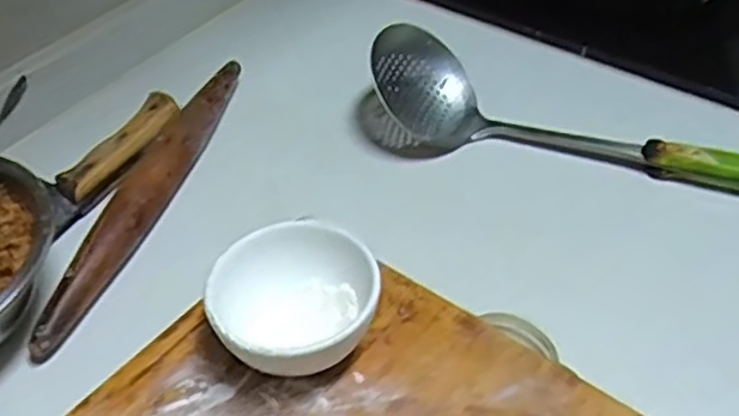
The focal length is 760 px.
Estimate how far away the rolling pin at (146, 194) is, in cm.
56.6
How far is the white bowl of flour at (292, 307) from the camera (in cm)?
44.6
